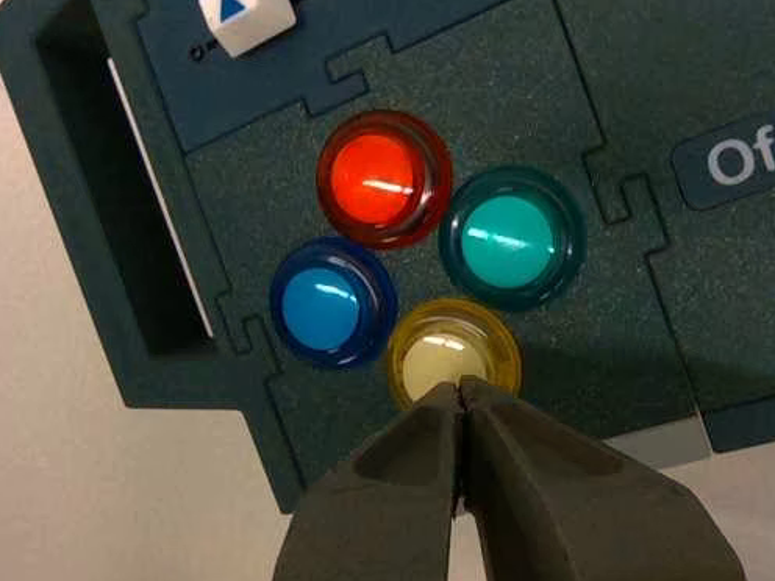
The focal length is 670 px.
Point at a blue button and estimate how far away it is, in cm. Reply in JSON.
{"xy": [321, 305], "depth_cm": 15.6}
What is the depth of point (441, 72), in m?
0.15
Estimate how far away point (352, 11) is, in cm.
15.3
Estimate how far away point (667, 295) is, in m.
0.14
